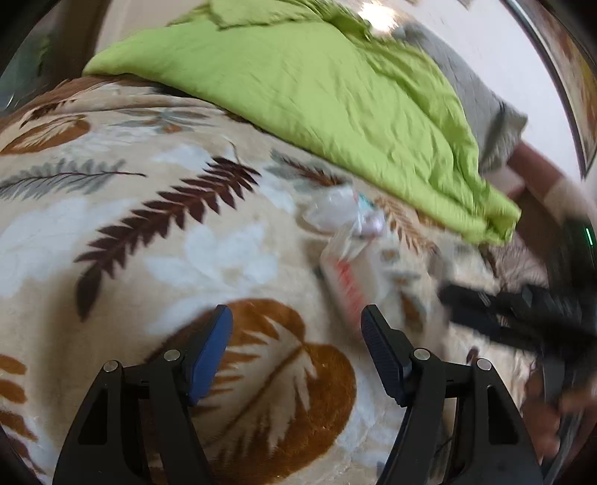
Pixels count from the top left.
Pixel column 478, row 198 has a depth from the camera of 19.5 in.
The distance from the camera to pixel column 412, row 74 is 18.8 in.
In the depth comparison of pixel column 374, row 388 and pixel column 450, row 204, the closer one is pixel column 374, row 388.
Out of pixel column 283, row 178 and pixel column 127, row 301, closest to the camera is pixel column 127, row 301.
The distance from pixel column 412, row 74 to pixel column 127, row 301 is 31.5 in.
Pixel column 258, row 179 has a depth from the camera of 10.0 in.
